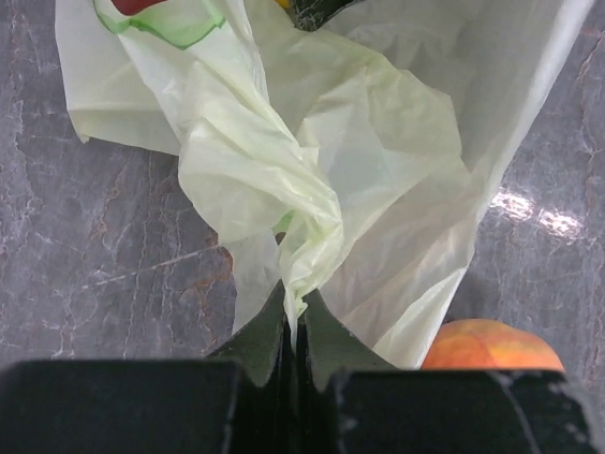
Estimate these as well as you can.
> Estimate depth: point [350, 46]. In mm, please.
250 mm
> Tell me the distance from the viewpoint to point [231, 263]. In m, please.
0.260 m
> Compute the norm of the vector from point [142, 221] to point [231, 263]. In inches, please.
2.4 in
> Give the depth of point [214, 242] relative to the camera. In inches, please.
10.2 in
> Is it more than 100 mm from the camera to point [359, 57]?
yes
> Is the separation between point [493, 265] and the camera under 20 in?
yes
